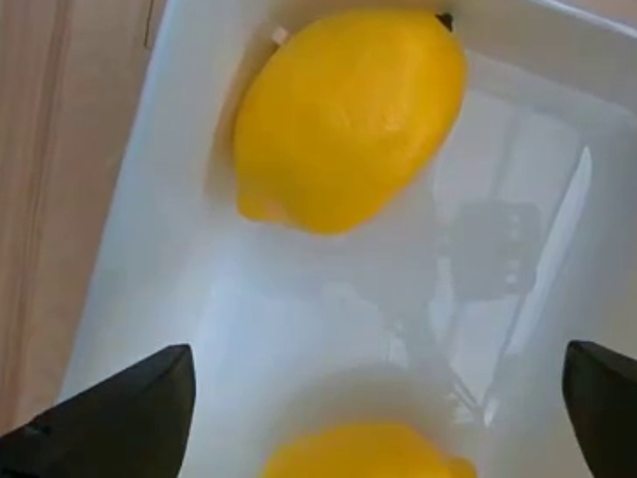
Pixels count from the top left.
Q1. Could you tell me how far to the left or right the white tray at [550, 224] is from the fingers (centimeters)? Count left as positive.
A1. -6.3

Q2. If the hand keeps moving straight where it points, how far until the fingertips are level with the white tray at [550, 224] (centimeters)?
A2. 7.8

